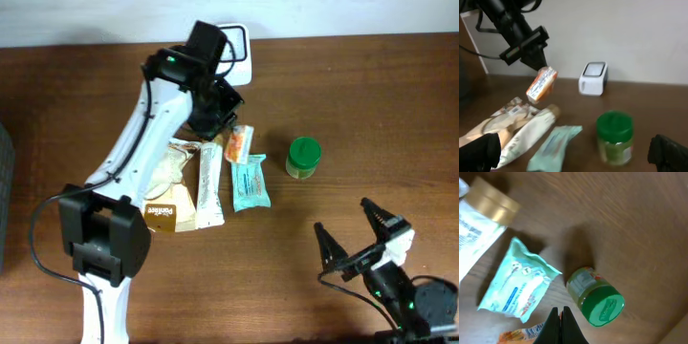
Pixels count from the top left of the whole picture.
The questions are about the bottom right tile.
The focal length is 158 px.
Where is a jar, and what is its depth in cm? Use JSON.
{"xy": [598, 299], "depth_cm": 22.7}
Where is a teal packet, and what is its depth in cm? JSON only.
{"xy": [520, 287], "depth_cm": 21.3}
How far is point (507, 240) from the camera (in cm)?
21.3
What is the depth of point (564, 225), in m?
0.24
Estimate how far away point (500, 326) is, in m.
0.28
